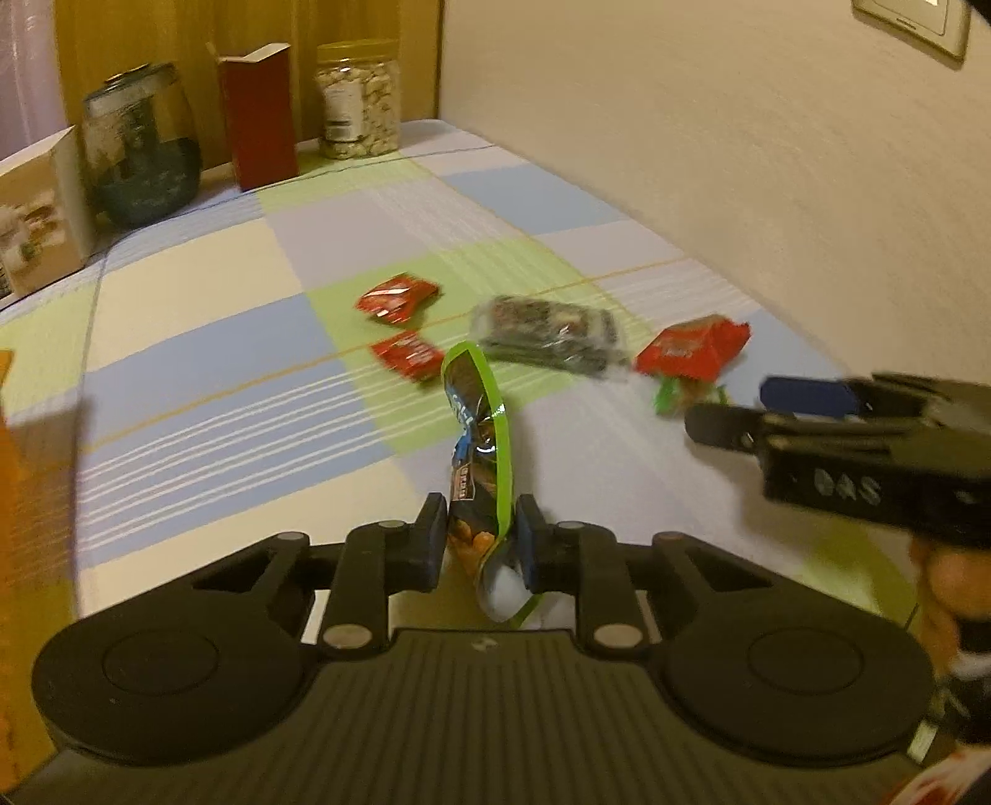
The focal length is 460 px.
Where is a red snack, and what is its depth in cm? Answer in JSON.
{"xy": [697, 350], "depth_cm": 21.9}
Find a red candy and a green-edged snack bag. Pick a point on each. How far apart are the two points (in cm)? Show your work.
Red candy: pixel (404, 353), depth ≈ 22.9 cm
Green-edged snack bag: pixel (480, 513), depth ≈ 14.2 cm
Offset in the image plane ≈ 6.9 cm
Depth offset = 22.9 - 14.2 = 8.7 cm
Total distance = √(offset in the image plane² + depth offset²) = √(6.9² + 8.7²) = 11.1 cm
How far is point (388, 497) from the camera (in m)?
0.188
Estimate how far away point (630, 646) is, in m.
0.057
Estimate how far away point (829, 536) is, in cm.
17.6
